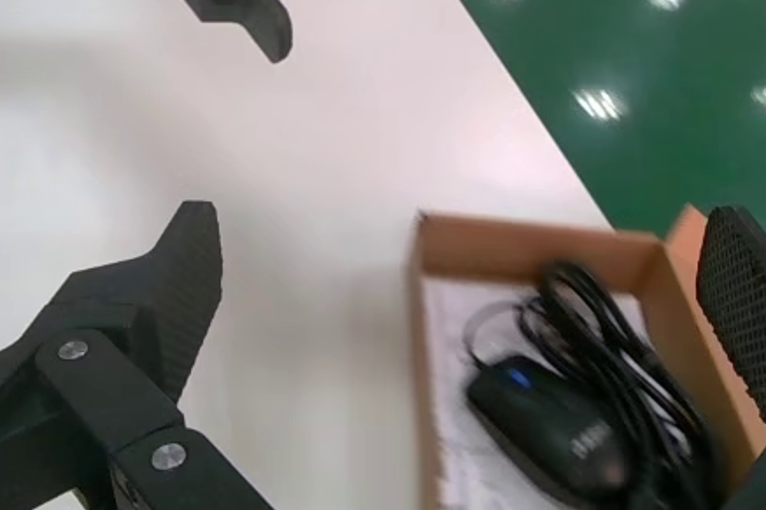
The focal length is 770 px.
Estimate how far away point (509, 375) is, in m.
0.45
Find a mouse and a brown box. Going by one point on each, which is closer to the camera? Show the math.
Mouse: pixel (551, 428), depth ~ 42.4 cm
Brown box: pixel (467, 247), depth ~ 52.3 cm
Comparison: 42.4 < 52.3
Closer: mouse
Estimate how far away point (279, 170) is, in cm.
58.1
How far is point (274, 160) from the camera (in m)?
0.59
